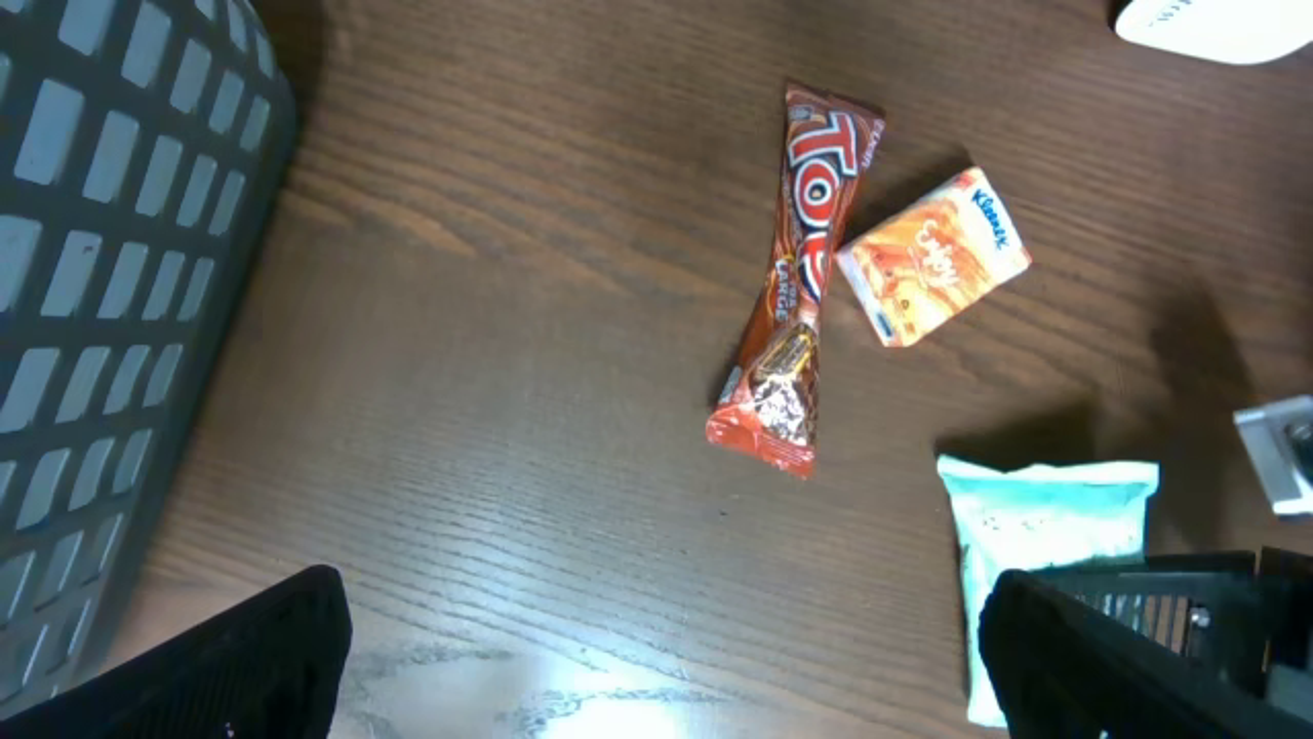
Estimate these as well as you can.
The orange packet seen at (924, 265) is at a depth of 29.7 centimeters.
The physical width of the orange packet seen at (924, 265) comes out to 5.2 centimeters.
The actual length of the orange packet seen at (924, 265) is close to 7.5 centimeters.
